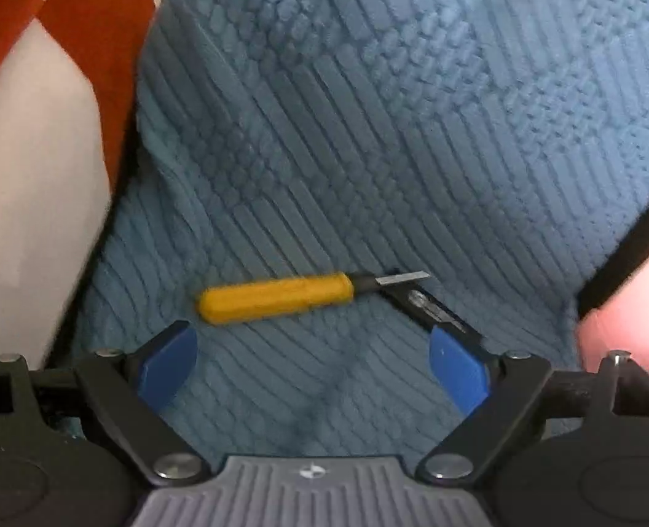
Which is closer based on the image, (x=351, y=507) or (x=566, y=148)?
(x=351, y=507)

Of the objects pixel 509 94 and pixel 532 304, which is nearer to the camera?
pixel 509 94

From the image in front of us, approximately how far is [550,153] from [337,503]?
0.867ft

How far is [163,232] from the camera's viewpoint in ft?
0.772

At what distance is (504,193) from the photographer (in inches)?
11.01

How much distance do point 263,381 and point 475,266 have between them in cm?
17.4

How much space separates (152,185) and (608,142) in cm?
27.7

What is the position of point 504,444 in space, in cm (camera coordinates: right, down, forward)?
(3.0, 3.0, 6.8)

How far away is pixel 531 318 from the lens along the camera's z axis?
344 mm

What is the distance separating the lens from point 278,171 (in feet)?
0.815

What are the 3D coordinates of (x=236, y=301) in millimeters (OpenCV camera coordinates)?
(-48, 21, 247)

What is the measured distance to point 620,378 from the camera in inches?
3.26

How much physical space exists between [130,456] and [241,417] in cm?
16.5

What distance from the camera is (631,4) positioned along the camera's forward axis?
18.5 cm

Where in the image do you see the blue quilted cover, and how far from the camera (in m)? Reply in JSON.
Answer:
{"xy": [408, 112], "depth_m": 0.237}

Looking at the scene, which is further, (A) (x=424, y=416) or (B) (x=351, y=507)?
(A) (x=424, y=416)

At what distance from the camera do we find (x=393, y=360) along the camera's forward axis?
280 millimetres

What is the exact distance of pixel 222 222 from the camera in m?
0.254

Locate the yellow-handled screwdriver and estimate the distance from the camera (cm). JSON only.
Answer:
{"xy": [275, 298], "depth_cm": 25.8}
